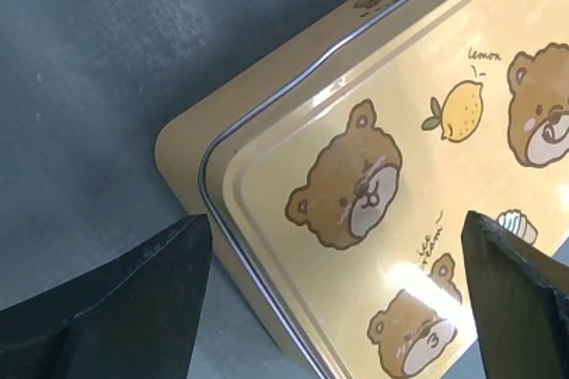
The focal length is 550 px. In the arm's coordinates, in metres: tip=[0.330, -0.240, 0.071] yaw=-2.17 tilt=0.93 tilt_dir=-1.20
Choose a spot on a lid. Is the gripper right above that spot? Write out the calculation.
Lid: at (494, 94)
Spot straight below the gripper: (329, 226)
Offset right in the picture ≈ 0.065 m
Offset up in the picture ≈ 0.035 m
Picture right, in the arm's axes = (cos(yaw), sin(yaw)) = (cos(-2.17), sin(-2.17)) = (-0.564, -0.826)
Picture up, in the arm's axes = (-sin(yaw), cos(yaw)) = (0.826, -0.564)
Move = offset right × picture right + offset up × picture up = 0.065 × (-0.564, -0.826) + 0.035 × (0.826, -0.564) = (-0.008, -0.073) m
Goal = tip + move = (0.330, -0.240) + (-0.008, -0.073) = (0.322, -0.313) m
Distance to move = √((-0.008)² + (-0.073)²) = 0.073 m
Lined up (within 0.02 m)? 0.073 ≥ 0.02, so no
